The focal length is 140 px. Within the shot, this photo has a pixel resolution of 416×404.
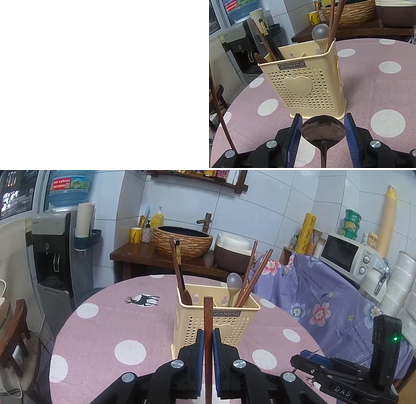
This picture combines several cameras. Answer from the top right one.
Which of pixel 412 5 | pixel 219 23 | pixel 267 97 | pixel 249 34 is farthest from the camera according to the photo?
pixel 219 23

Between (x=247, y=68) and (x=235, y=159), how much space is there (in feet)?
3.87

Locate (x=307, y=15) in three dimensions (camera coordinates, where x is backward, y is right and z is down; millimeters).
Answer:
(-1111, -54, -576)

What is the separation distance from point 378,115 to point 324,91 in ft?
0.41

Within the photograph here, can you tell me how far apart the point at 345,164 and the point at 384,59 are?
1.146 feet

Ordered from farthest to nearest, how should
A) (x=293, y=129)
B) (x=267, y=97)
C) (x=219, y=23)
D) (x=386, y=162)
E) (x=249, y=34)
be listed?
(x=219, y=23) > (x=249, y=34) > (x=267, y=97) > (x=293, y=129) > (x=386, y=162)

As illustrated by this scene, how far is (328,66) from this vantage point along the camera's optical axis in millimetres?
218

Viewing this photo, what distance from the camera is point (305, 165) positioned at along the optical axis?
0.751ft

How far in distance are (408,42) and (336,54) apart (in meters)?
0.64

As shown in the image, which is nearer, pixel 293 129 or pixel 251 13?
pixel 293 129

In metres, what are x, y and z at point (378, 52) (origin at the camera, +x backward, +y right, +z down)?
(-0.465, 0.236, -0.114)

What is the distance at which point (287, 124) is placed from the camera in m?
0.33

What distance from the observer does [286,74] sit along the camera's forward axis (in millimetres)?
250

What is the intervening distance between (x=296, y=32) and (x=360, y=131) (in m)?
1.04

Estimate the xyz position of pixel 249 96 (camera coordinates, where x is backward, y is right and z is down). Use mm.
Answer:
(-488, -232, 48)

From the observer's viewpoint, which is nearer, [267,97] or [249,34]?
[267,97]

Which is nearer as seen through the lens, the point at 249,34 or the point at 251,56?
the point at 249,34

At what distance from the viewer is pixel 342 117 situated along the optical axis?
0.959 ft

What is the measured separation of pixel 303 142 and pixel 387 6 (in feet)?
2.22

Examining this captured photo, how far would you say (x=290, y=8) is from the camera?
0.95 metres

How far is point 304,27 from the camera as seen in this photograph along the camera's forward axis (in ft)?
3.60

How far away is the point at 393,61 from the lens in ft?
1.29

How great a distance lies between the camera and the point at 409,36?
60.9 cm
